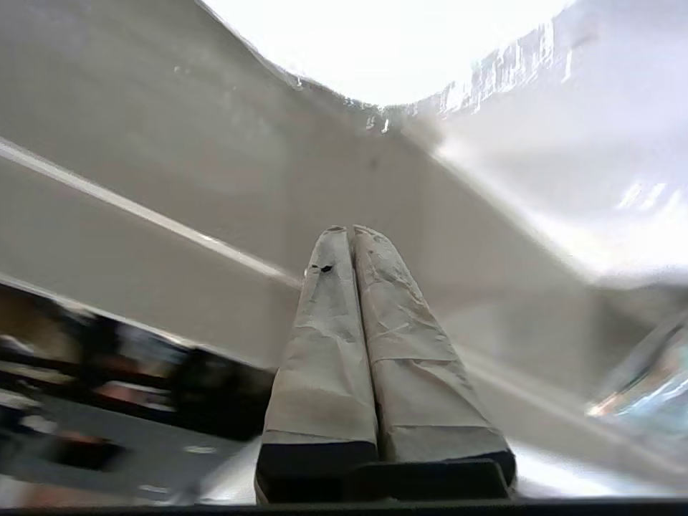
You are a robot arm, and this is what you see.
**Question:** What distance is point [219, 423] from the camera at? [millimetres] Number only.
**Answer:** 379

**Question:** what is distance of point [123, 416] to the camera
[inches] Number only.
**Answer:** 13.4

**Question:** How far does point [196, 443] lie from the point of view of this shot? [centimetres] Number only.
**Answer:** 37.1

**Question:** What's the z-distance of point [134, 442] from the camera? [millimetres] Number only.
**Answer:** 350

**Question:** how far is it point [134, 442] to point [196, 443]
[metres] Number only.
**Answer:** 0.049

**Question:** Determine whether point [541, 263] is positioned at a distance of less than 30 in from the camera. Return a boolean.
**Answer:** true

